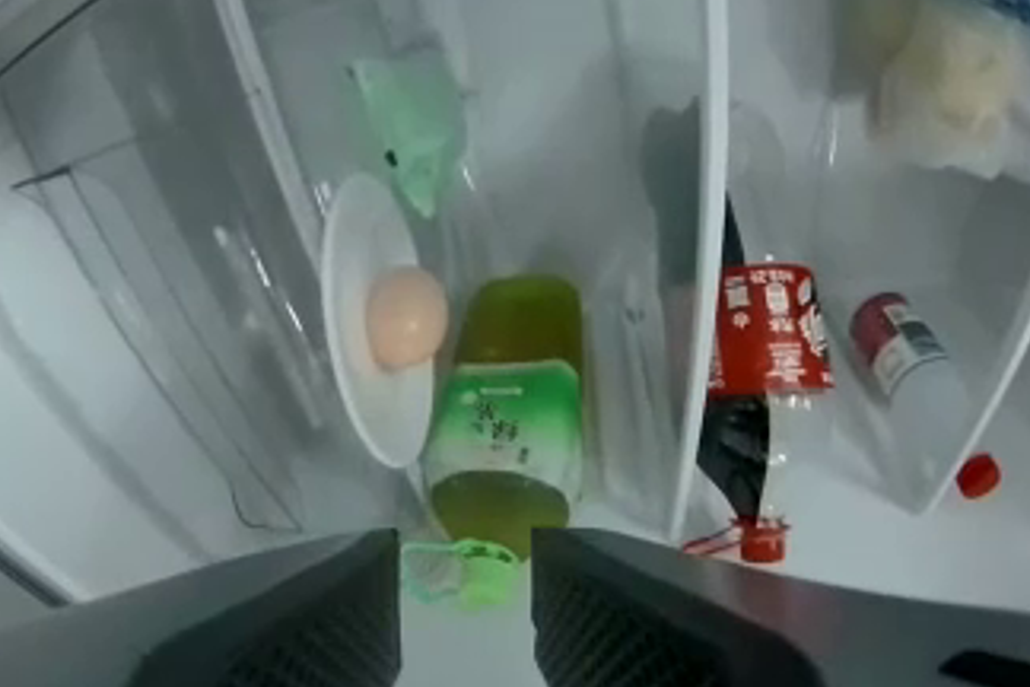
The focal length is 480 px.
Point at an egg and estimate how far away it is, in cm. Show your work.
Pixel: (402, 322)
Edge pixels: (406, 268), (406, 370)
Size in pixels = 370 - 268 = 102 px
True size ≈ 5.1 cm
Depth = focal length * true size / size in pixels = 480 * 5.1 / 102 = 24.0 cm
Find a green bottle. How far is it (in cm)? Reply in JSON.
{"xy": [503, 411], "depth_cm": 32.0}
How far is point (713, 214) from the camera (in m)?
0.18
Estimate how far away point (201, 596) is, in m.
0.07
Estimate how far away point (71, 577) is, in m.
0.20
